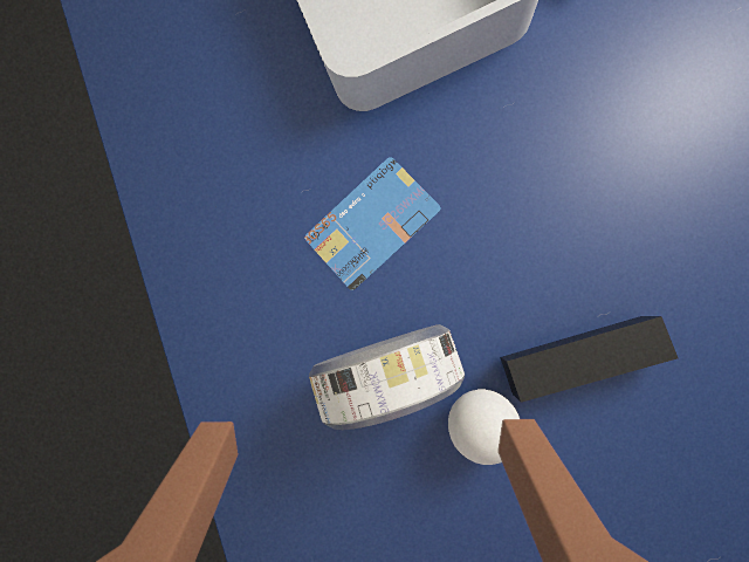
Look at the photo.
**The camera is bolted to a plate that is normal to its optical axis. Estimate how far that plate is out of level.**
9°.

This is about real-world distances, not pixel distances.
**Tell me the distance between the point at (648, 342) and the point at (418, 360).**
0.143 m.

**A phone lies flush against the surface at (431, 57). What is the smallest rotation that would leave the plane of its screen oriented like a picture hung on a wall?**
0°.

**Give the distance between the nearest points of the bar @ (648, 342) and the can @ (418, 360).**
0.030 m.

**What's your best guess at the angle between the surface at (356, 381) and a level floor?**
12°.

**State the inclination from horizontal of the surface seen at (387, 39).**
0°.

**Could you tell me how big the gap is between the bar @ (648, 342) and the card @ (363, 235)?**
0.100 m.

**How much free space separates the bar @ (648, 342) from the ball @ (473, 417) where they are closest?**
0.005 m.

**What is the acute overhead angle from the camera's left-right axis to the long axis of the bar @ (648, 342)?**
17°.

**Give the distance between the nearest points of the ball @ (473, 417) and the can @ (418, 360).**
0.012 m.

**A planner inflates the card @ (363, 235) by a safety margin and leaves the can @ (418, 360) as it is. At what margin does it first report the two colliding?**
0.040 m.

